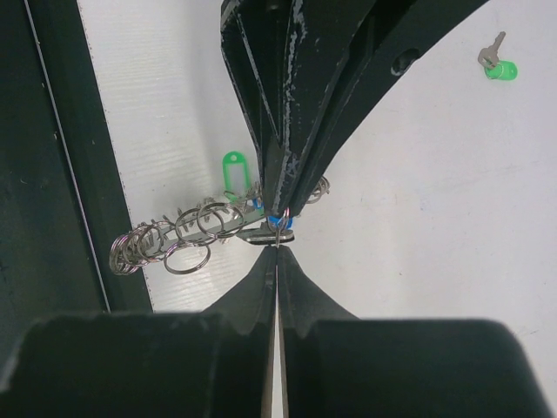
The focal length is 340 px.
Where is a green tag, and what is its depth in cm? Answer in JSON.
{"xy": [235, 165], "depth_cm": 31.5}
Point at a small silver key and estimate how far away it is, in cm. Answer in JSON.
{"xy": [488, 58], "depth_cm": 39.4}
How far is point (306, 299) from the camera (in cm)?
8.8
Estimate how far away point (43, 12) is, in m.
0.263
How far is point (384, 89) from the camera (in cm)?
10.9
